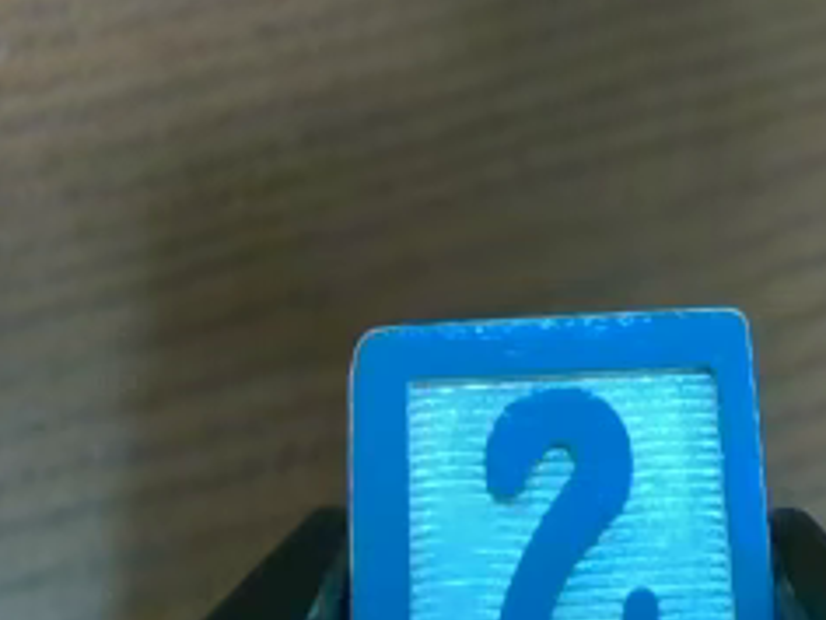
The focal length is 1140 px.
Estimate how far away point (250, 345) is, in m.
0.113
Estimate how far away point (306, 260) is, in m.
0.115
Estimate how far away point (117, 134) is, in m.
0.113
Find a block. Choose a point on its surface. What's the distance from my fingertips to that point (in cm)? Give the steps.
Where the fingertips would meet: at (540, 569), depth: about 9.5 cm
Block: at (561, 586), depth: about 8.0 cm
Ahead = object depth - fingertip depth = 8.0 - 9.5 = -1.5 cm
Right of the fingertips: about 0.2 cm
Down from the fingertips: about -0.4 cm
Straight-line distance = sqrt(ahead^2 + right^2 + down^2) = sqrt((-1.5)^2 + 0.2^2 + (-0.4)^2) = 1.6 cm
